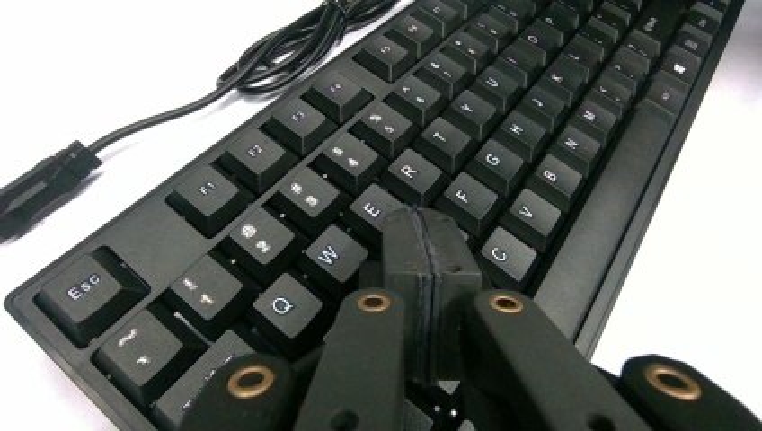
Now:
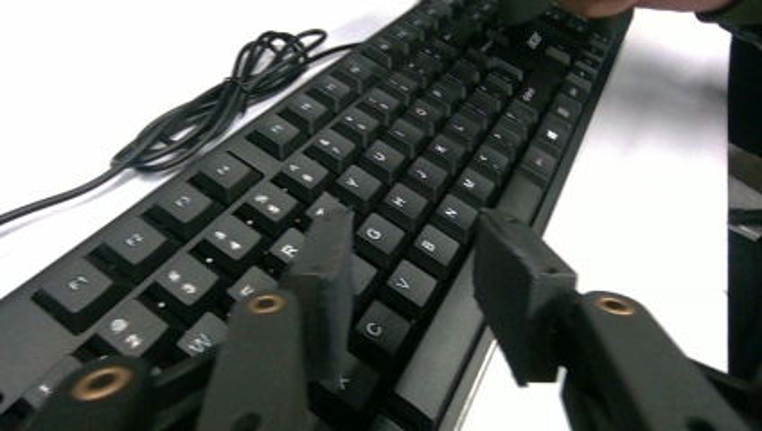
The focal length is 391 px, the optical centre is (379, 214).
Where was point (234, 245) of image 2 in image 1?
[352, 162]
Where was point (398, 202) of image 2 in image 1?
[515, 129]
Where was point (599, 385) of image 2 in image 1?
on the gripper
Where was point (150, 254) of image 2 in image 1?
[271, 165]
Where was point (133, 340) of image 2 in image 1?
[263, 246]
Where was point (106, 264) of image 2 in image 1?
[229, 174]
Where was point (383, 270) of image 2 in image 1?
[503, 198]
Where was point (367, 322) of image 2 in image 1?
[492, 246]
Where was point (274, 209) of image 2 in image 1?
[389, 129]
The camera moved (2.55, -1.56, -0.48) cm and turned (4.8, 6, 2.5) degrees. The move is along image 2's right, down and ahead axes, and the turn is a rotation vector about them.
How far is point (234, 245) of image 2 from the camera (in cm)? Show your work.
In image 1: (352, 162)
Lens distortion: small
Corrected for the turn = (352, 162) rotated by (-4.8, -6, -2.5) degrees = (309, 197)
Shift in x = 309 - 234 = 75 px
Pixels from centre = 309 - 379 = -70 px
Depth = (focal length · move right - pixels from centre · move ahead) / shift = (391 · 2.55 - (-70) · (-0.48)) / 75 = (997.05 - 33.6) / 75 = 963.45 / 75 = 12.8 cm
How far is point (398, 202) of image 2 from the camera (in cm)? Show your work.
In image 1: (515, 129)
Lens distortion: small
Corrected for the turn = (515, 129) rotated by (-4.8, -6, -2.5) degrees = (466, 160)
Shift in x = 466 - 398 = 68 px
Pixels from centre = 466 - 379 = 87 px
Depth = (focal length · move right - pixels from centre · move ahead) / shift = (391 · 2.55 - 87 · (-0.48)) / 68 = (997.05 - (-41.76)) / 68 = 1038.81 / 68 = 15.3 cm
